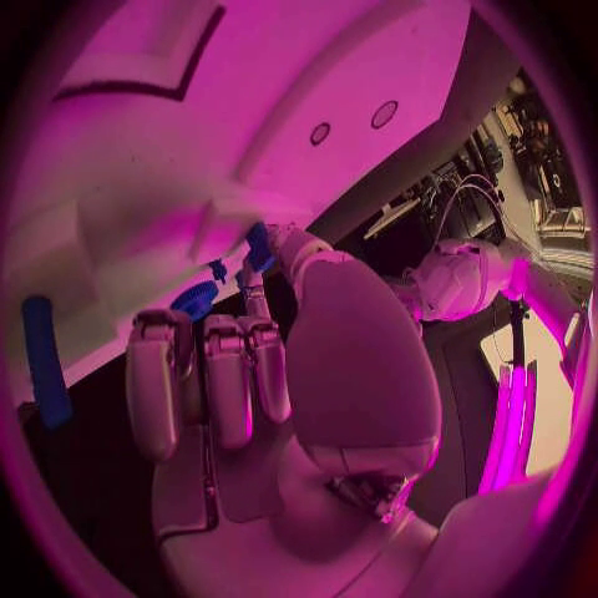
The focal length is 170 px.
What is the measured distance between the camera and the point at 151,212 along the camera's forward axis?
0.06 m

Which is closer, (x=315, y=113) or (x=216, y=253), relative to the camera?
(x=315, y=113)

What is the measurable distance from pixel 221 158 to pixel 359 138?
0.09 meters

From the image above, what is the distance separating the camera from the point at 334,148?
9.2 centimetres

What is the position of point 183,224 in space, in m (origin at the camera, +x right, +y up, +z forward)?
(-0.063, 0.033, 0.080)

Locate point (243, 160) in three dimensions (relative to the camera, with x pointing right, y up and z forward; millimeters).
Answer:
(-25, 54, 71)

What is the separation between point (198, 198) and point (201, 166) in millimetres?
18

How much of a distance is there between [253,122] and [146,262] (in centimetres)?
8.7

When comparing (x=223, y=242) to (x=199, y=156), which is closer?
(x=199, y=156)

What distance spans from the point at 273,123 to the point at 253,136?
0.034 feet

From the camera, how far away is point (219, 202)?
0.275ft

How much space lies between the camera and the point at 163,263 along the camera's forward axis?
93 millimetres

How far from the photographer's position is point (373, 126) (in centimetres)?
8.4

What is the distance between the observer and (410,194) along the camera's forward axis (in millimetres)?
1130

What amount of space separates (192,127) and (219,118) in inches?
0.42

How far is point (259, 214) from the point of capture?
11.6 centimetres

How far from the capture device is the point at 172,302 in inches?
6.07

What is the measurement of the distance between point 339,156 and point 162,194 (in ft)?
0.36

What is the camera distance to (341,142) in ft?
0.29

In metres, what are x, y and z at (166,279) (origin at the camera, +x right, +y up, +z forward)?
(-0.102, 0.012, 0.112)
